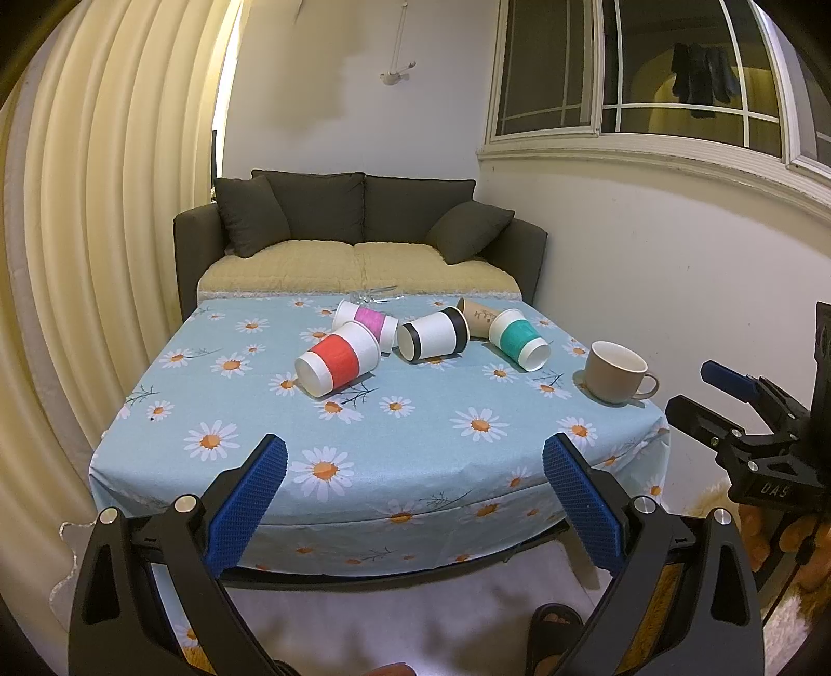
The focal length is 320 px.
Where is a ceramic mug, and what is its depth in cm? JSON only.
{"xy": [616, 372], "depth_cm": 39.4}
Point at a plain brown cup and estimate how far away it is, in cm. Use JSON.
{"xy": [478, 319], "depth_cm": 54.6}
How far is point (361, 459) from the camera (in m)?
0.30
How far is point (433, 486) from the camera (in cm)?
29.5
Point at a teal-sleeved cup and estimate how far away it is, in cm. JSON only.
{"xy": [518, 338], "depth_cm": 48.5}
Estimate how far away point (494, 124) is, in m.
1.35
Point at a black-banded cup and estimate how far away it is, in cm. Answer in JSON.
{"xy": [434, 333], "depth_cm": 46.5}
